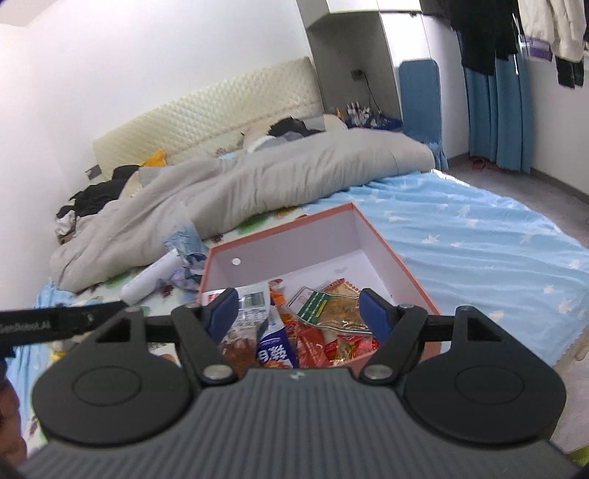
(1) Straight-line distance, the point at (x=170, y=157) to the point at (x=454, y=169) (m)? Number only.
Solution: 2.28
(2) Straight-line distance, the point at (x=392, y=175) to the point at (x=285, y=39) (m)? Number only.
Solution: 1.65
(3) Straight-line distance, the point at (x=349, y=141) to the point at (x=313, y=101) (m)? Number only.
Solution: 1.22
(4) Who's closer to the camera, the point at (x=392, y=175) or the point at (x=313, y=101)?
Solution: point at (x=392, y=175)
